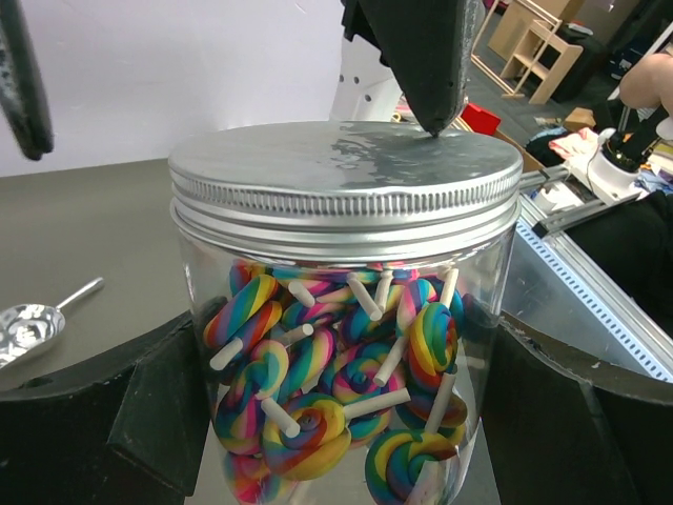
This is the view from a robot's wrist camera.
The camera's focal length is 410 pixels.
Between point 205,415 and point 498,222, what's closest to the camera?
Options: point 498,222 | point 205,415

point 498,222

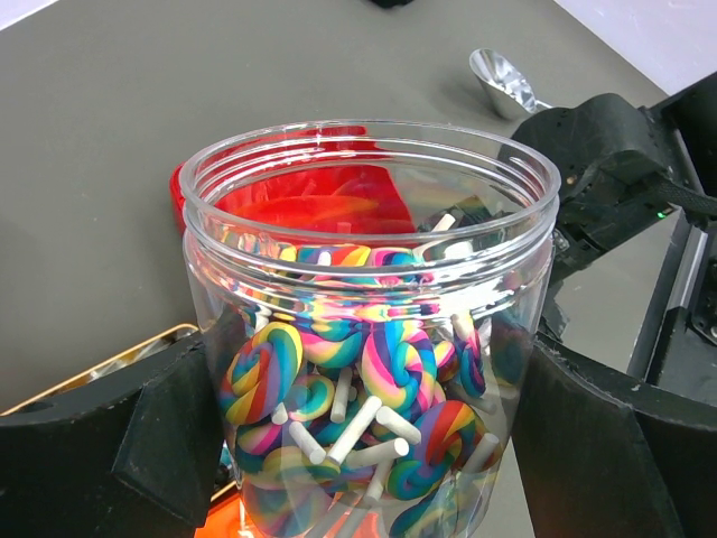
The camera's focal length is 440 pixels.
Between point 52,73 and point 137,499, what's closest to the camera?
Options: point 137,499 | point 52,73

point 137,499

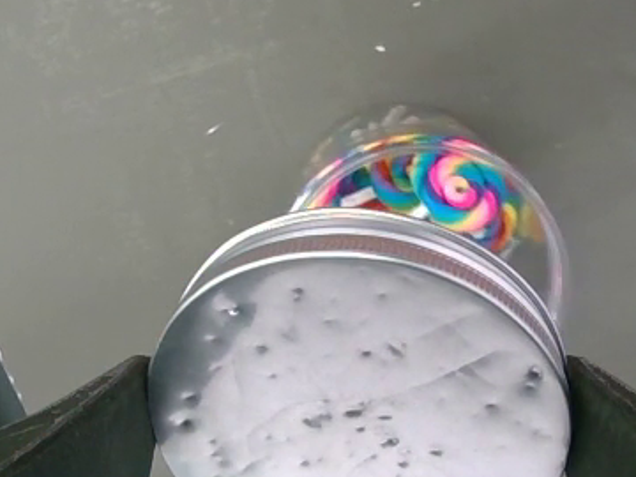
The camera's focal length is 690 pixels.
Between point 479,341 and point 378,20, what's closest to the camera?
Options: point 378,20 | point 479,341

point 479,341

